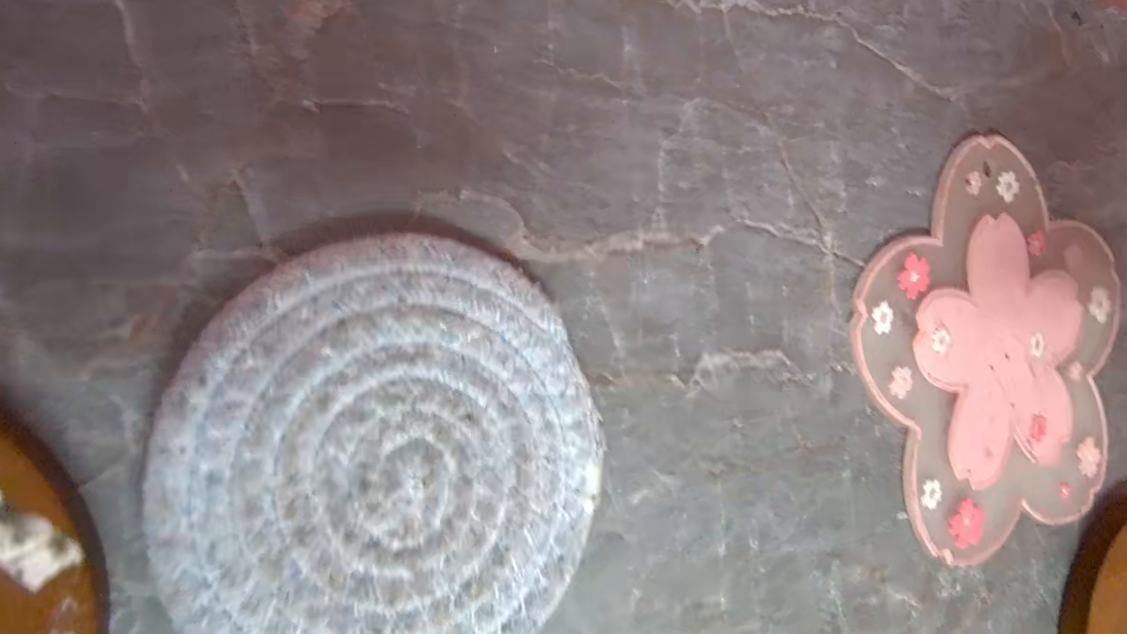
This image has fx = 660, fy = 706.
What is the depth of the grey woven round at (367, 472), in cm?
15.2
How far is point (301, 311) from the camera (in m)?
0.151
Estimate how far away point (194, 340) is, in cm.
14.5
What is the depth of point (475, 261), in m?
0.168
